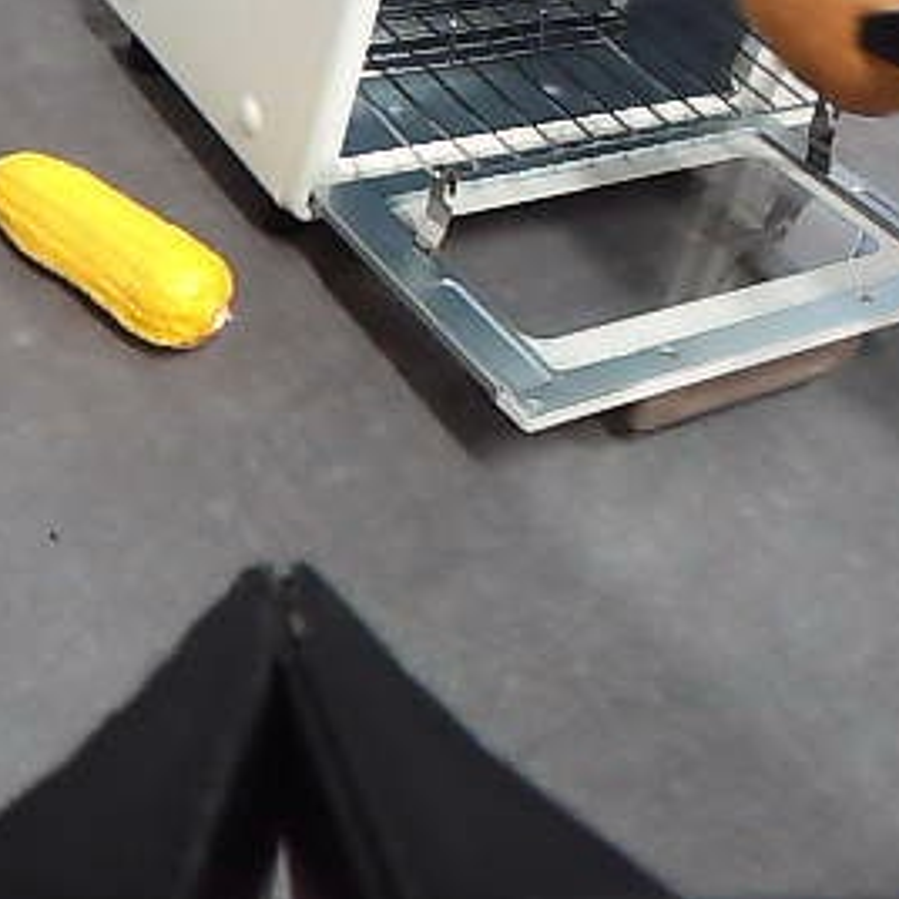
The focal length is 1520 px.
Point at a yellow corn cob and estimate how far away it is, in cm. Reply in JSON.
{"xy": [142, 270], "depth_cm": 60.6}
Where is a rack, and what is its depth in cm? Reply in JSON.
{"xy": [555, 51], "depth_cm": 83.9}
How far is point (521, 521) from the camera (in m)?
0.592
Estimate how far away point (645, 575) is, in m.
0.583
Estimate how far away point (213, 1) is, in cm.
68.9
